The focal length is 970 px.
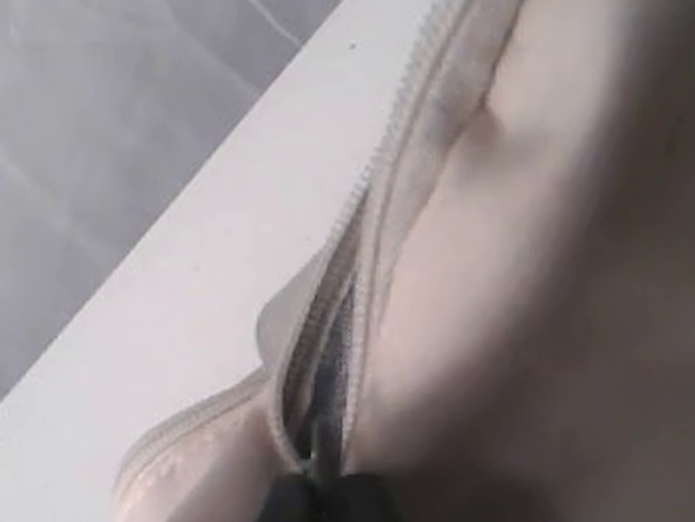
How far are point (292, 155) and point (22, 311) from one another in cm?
20.5

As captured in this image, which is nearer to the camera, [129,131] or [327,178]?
[327,178]

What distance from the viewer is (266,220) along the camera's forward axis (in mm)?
400

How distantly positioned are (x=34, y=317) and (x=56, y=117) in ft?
0.384

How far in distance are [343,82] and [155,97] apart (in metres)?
0.134

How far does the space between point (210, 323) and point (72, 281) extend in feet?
0.567

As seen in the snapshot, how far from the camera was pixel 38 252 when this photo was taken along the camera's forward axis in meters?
0.512

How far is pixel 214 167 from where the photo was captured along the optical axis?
17.25 inches

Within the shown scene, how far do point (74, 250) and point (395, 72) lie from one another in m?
0.221

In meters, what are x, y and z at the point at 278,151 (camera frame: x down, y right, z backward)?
(-0.047, -0.030, -0.417)

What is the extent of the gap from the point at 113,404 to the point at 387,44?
18.8cm

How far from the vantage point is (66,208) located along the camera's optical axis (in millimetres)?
509

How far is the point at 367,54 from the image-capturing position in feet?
1.356

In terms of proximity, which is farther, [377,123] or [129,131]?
[129,131]

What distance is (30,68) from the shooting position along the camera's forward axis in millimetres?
462

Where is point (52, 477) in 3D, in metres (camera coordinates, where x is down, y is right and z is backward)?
(0.091, -0.123, -0.402)

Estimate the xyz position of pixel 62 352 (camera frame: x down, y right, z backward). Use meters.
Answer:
(0.042, -0.129, -0.435)

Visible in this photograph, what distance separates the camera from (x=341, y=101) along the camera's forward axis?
40.9cm

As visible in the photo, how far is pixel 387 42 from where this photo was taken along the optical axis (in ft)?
1.342

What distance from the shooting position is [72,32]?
46.4 cm
